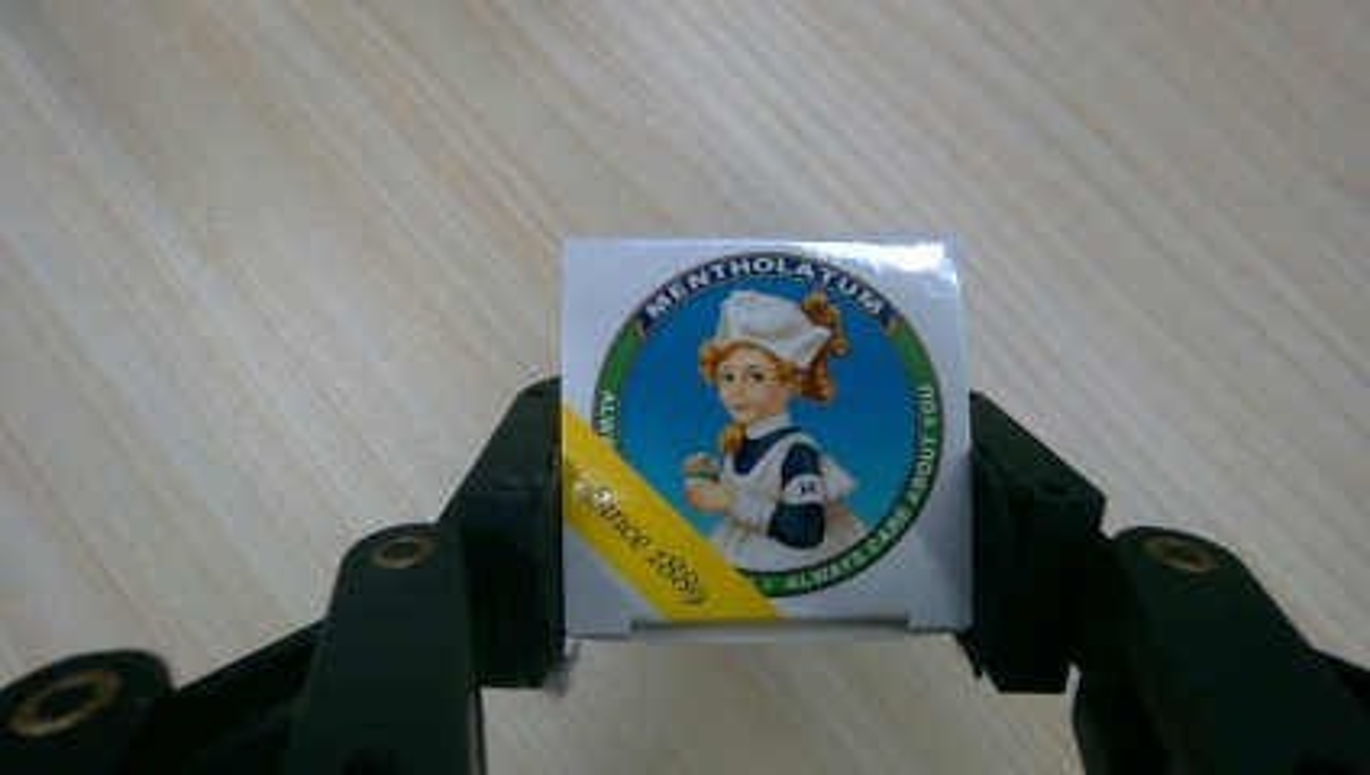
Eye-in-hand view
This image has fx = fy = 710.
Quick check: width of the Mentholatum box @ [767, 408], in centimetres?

4.7 cm

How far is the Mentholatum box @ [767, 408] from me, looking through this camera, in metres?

0.081 m

